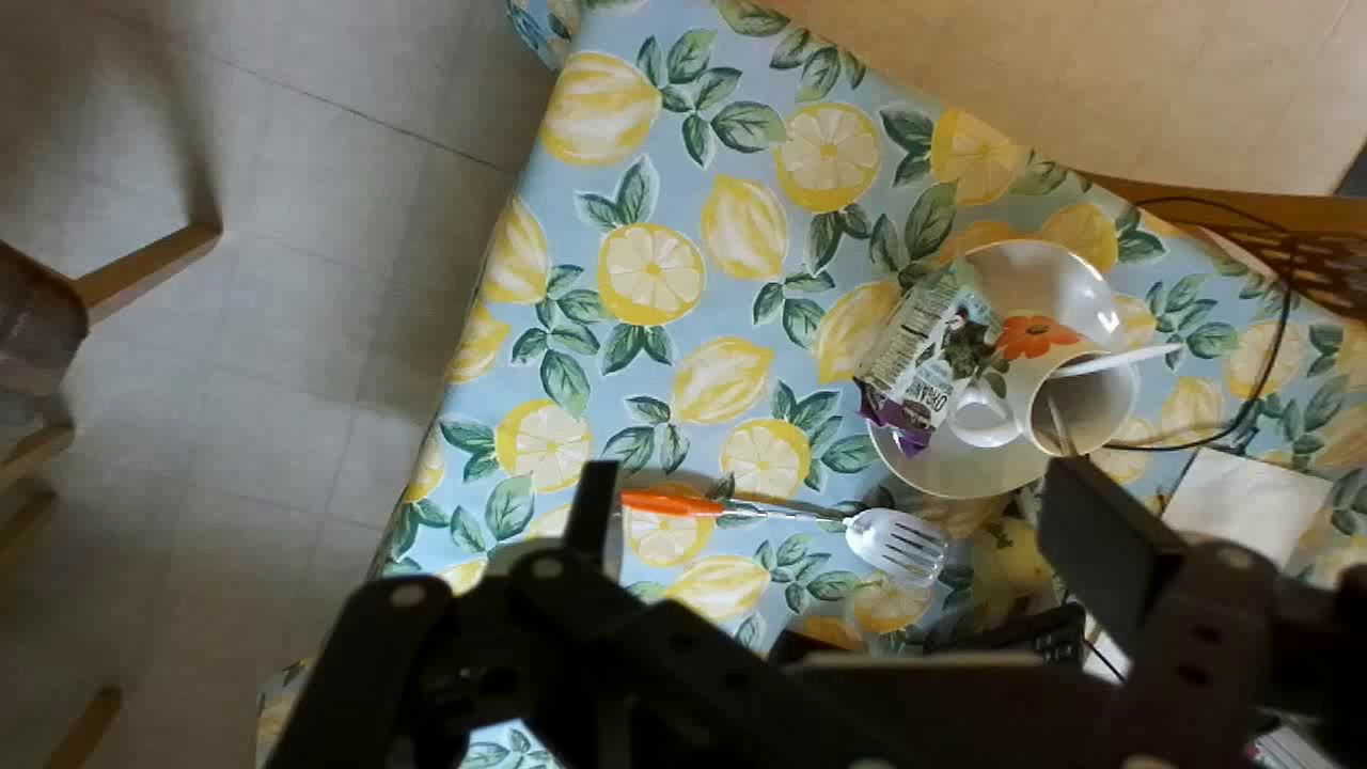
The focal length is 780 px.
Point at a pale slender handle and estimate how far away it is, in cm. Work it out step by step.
Location: (994, 436)
Edge pixels: (967, 442), (1002, 400)
Span in pixels = sqrt((1002 - 967)^2 + (442 - 400)^2) = 55 px
Actual span ≈ 4.3 cm
Depth = focal length * actual span / span in pixels = 780 * 4.3 / 55 = 61.0 cm
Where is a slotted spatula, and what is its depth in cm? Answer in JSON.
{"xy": [894, 540], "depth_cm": 67.8}
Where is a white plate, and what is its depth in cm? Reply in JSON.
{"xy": [1041, 281], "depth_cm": 60.0}
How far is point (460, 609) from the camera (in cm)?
11.2
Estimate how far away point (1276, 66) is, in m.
1.390
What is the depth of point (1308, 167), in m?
1.485
